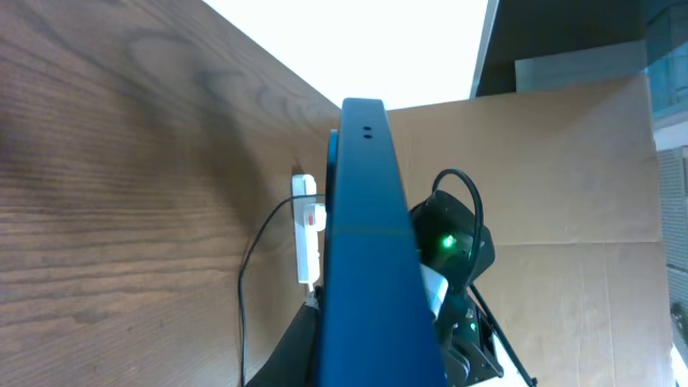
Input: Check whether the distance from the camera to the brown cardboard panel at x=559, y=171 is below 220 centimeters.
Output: yes
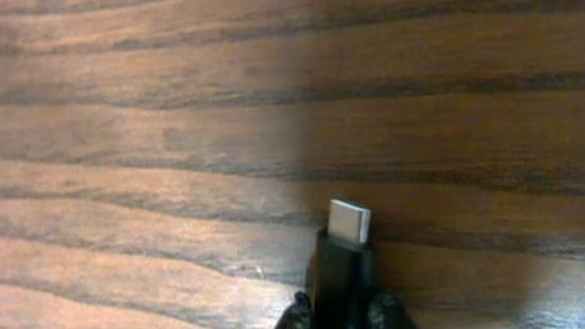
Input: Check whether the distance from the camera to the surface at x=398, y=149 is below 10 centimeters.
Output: yes
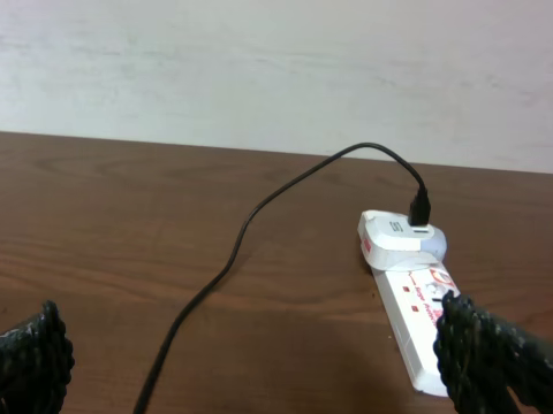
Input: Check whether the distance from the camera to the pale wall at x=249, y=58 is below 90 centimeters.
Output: yes
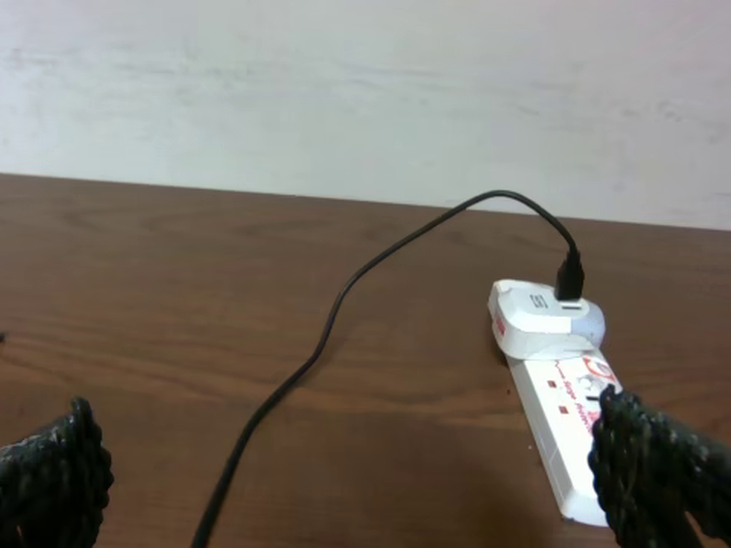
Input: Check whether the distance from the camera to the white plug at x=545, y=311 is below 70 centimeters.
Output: yes
